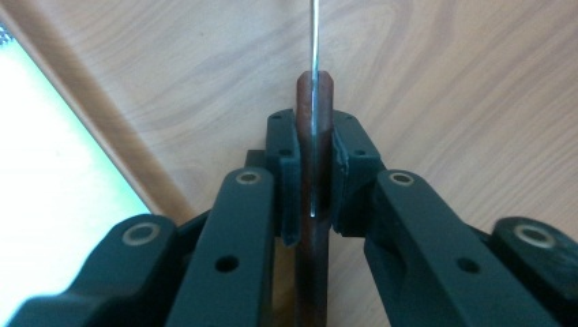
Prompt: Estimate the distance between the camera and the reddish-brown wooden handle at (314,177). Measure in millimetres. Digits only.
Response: 90

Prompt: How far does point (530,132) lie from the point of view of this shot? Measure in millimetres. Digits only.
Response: 122

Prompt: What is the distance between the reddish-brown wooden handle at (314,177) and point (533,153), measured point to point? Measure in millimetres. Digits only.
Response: 100

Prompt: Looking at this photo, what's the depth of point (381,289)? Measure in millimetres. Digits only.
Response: 78

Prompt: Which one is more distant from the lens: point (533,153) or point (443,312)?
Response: point (533,153)

